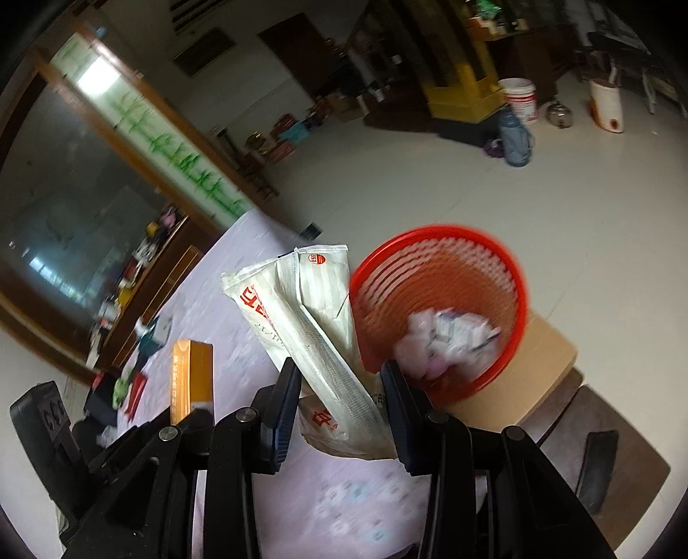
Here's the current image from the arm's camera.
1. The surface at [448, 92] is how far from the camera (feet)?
Estimated at 4.2 ft.
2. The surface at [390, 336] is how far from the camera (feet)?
Estimated at 1.2 ft.
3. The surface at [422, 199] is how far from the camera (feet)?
Estimated at 5.0 ft.
